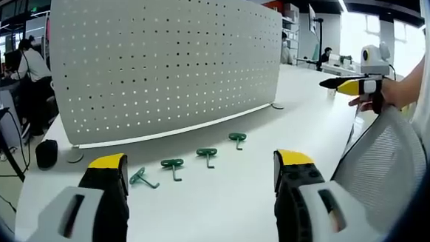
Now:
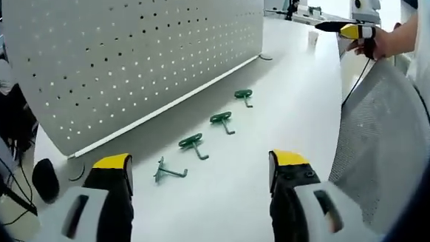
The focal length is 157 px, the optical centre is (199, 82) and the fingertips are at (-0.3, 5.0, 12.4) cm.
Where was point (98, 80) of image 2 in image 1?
[114, 95]
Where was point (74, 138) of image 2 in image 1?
[83, 133]
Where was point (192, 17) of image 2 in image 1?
[210, 60]
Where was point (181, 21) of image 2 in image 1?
[200, 62]
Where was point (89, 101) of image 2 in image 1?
[103, 109]
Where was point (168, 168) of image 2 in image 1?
[146, 178]
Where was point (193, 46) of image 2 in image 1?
[208, 85]
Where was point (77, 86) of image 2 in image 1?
[96, 95]
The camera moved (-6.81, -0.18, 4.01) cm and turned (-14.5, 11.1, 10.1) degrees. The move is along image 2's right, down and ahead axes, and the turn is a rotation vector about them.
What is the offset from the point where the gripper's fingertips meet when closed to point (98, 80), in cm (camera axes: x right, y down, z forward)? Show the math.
Match in image 1: (114, 95)
Lens distortion: too large to triangulate
Depth by eye ≈ 22.1 cm
Right of the camera ≈ -16.8 cm
Down from the camera ≈ -0.3 cm
From the fingertips = (right, down, depth) - fingertips = (-16.8, -0.3, 22.1) - (-0.3, 5.0, 12.4) = (-16.5, -5.3, 9.7) cm
Would closing now pinch that exact spot? no
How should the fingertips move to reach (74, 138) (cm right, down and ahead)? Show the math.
Match in image 1: (83, 133)
Lens distortion: too large to triangulate
Depth by eye ≈ 20.8 cm
Right of the camera ≈ -23.2 cm
Down from the camera ≈ 10.5 cm
From the fingertips = (right, down, depth) - fingertips = (-23.2, 10.5, 20.8) - (-0.3, 5.0, 12.4) = (-22.9, 5.5, 8.4) cm
Would closing now pinch that exact spot? no
